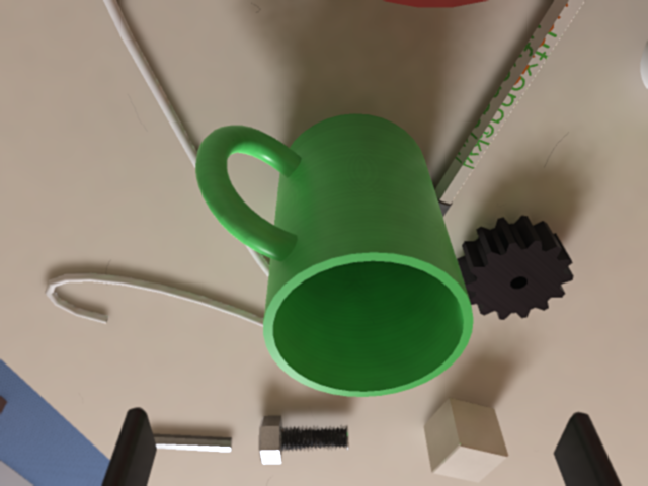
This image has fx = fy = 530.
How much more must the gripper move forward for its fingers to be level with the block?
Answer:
10.8 centimeters ahead.
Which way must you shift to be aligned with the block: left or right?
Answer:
That's right.
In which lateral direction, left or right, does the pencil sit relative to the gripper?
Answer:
The pencil? right.
